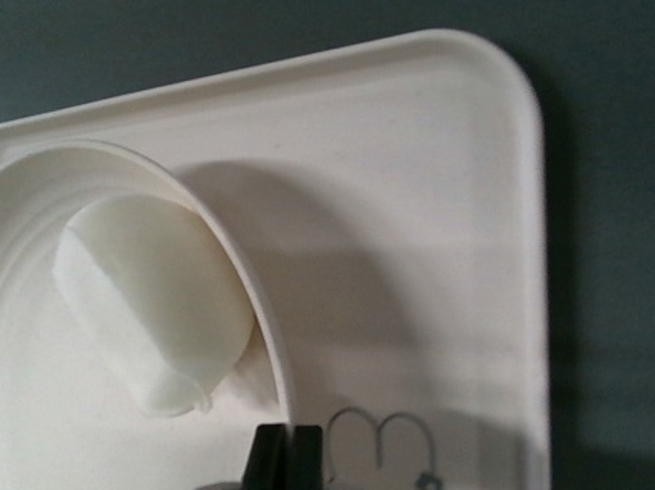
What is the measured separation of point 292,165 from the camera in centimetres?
21.5

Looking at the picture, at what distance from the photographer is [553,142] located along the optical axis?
6.92 inches

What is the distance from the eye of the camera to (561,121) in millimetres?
174

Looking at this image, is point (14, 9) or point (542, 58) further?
point (14, 9)

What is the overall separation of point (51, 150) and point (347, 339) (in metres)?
0.12

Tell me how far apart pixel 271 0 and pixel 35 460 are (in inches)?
8.25

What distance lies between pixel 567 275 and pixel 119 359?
0.13 metres

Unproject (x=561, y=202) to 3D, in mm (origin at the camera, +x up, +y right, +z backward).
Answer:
(13, 69, -175)

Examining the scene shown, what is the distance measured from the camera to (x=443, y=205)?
0.617 ft

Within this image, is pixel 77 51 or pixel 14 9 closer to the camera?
pixel 77 51

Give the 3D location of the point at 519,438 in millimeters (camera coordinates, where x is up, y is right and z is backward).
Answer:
(-59, 59, -180)

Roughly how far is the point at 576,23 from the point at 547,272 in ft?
0.24

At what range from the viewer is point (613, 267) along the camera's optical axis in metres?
0.17

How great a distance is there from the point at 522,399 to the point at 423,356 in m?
0.03

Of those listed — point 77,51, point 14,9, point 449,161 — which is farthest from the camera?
point 14,9

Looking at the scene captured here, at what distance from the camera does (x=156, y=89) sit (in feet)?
0.79

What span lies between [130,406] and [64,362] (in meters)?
0.04

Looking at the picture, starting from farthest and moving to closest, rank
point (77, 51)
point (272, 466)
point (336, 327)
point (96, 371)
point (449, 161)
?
point (77, 51) > point (96, 371) > point (336, 327) > point (449, 161) > point (272, 466)

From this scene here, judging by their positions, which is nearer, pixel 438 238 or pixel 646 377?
pixel 646 377

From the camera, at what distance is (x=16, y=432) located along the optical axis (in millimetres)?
245

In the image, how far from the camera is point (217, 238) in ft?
0.60

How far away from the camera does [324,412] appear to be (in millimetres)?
214

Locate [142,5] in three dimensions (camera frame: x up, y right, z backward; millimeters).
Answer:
(103, -79, -254)
